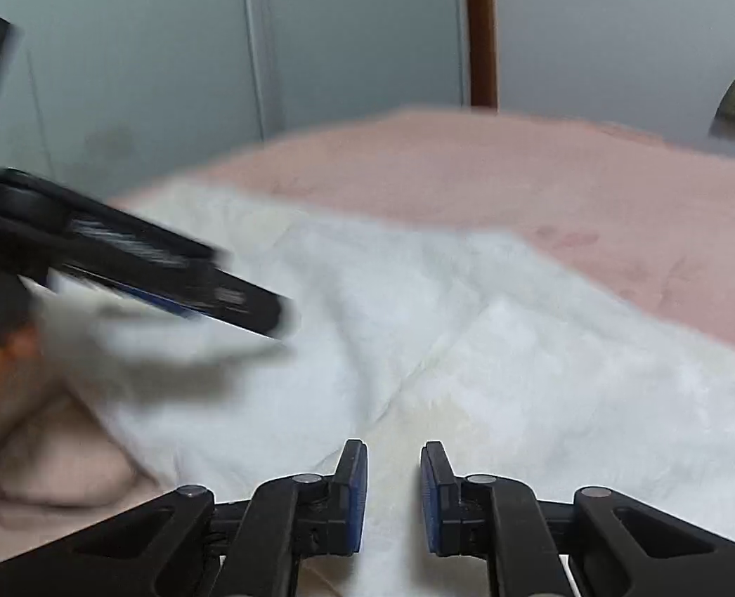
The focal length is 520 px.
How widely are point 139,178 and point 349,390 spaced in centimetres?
86.5

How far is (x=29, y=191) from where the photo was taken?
0.161 meters

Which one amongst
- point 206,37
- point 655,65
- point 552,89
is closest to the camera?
point 206,37

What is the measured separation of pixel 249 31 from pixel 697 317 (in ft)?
3.267

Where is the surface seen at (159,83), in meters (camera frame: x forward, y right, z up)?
(0.862, -0.388, 0.403)

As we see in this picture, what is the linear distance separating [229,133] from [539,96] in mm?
990

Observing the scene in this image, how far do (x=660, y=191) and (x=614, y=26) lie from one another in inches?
43.06

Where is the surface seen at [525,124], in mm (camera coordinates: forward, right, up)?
(685, 219, 248)

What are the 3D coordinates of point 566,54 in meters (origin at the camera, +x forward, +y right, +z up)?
(1.369, 0.581, 0.743)

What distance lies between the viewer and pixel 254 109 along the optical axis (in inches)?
41.01

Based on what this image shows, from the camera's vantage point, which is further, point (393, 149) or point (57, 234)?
point (393, 149)

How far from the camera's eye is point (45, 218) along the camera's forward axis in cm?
16.3

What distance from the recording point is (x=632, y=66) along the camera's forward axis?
1240mm

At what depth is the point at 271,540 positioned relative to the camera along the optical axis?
7.0 centimetres

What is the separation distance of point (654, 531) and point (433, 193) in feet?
1.375

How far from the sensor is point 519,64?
149.2 cm

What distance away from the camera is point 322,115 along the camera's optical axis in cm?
121.3

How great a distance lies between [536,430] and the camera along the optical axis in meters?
0.157

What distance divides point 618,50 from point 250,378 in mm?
1492

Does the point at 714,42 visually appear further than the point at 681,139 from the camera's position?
No

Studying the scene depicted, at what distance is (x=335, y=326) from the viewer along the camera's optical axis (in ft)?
0.714

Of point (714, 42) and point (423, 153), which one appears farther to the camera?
point (714, 42)

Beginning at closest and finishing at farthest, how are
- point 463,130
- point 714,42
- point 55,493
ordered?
point 55,493, point 463,130, point 714,42
